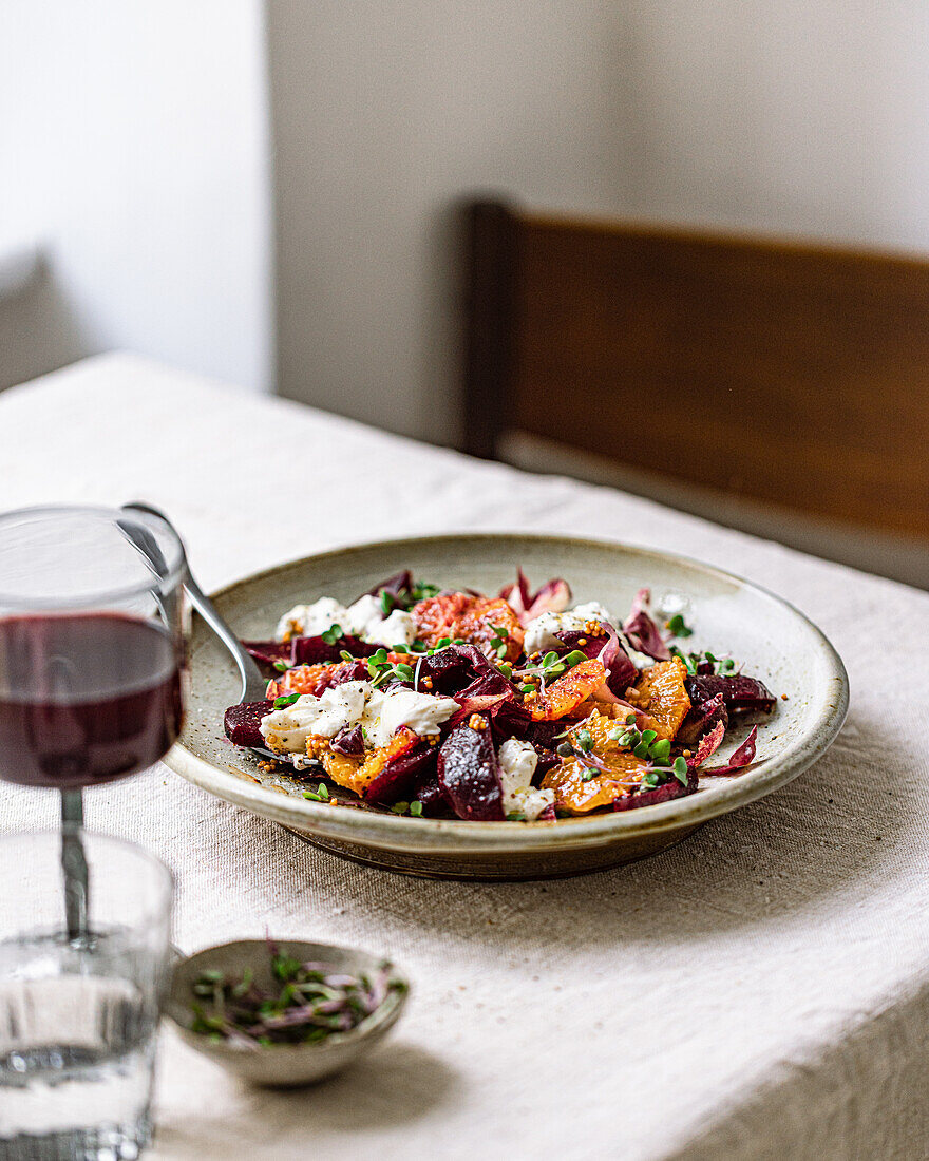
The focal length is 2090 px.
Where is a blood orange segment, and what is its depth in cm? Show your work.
Pixel: (469, 623)
Edge pixels: (410, 610), (524, 634)
Span in pixels = √((524 − 410)² + (634 − 610)²) = 116 px
True span ≈ 5.2 cm
Depth = focal length × true span ÷ span in pixels = 2090 × 5.2 ÷ 116 = 93.7 cm
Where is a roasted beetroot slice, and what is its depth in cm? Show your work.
Pixel: (472, 775)
Edge pixels: (460, 726), (482, 821)
Span in pixels = √((482 − 460)² + (821 − 726)²) = 98 px
True span ≈ 3.7 cm
Depth = focal length × true span ÷ span in pixels = 2090 × 3.7 ÷ 98 = 78.9 cm
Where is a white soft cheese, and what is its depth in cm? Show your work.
Pixel: (356, 711)
Edge pixels: (260, 726), (457, 705)
Span in pixels = √((457 − 260)² + (726 − 705)²) = 198 px
True span ≈ 7.9 cm
Depth = focal length × true span ÷ span in pixels = 2090 × 7.9 ÷ 198 = 83.4 cm
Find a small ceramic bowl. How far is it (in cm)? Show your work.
Pixel: (283, 1055)
Edge pixels: (167, 1000), (395, 1021)
Span in pixels = √((395 − 167)² + (1021 − 1000)²) = 229 px
True span ≈ 7.6 cm
Depth = focal length × true span ÷ span in pixels = 2090 × 7.6 ÷ 229 = 69.4 cm
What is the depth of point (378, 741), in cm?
82.4
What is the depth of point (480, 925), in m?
0.800
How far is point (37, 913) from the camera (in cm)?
71.4
